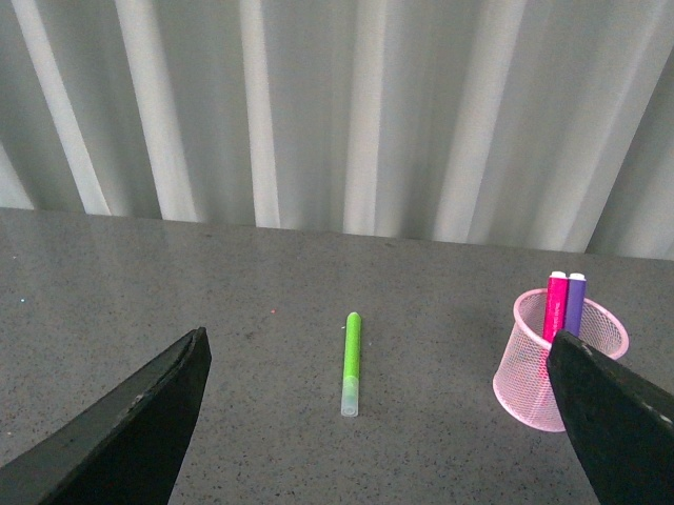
The z-distance from the camera to the surface at (x=474, y=220) is 65.3 cm.
A string stretched from the surface at (x=162, y=241) to the surface at (x=408, y=41) would measure 44.7 cm.
Looking at the surface at (x=162, y=241) and the surface at (x=408, y=41), what sits nearer the lens is the surface at (x=408, y=41).
The depth of the surface at (x=242, y=135) is 62.9 cm.
Measured from the camera, the closer of the surface at (x=571, y=387) and the surface at (x=654, y=347) is the surface at (x=571, y=387).
The depth of the surface at (x=449, y=464) is 34.7 cm.
